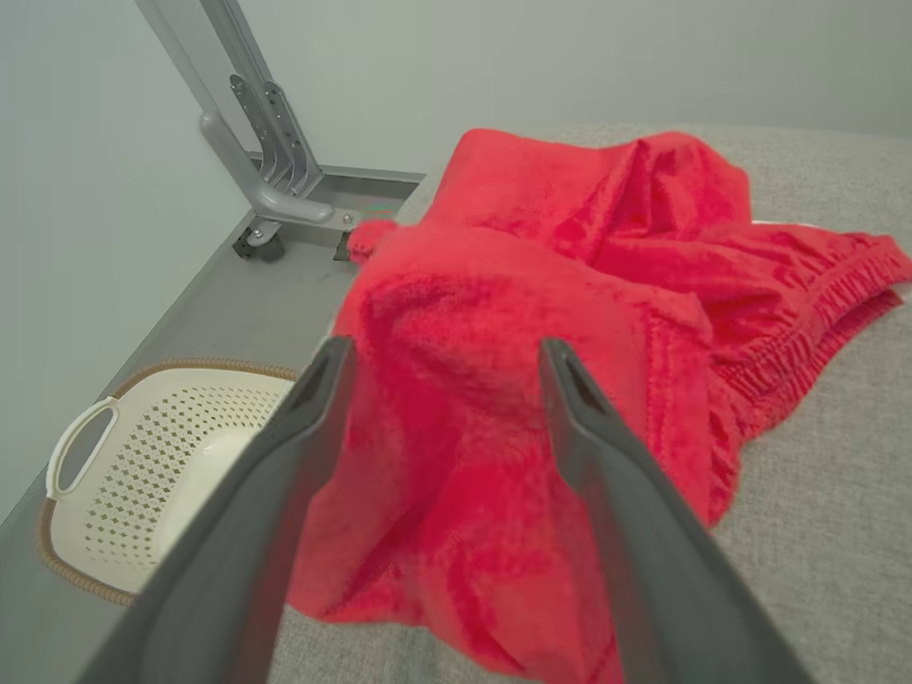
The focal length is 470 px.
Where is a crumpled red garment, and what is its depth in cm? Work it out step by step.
Position in the image: (585, 238)
Edge pixels: (367, 621), (713, 150)
Apparent size = sqrt((713 - 367)^2 + (621 - 150)^2) = 584 px
Actual size ≈ 24.1 cm
Depth = focal length * actual size / apparent size = 470 * 24.1 / 584 = 19.4 cm
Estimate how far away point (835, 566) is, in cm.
14.0
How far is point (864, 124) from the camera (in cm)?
46.8
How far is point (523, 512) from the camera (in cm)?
13.1
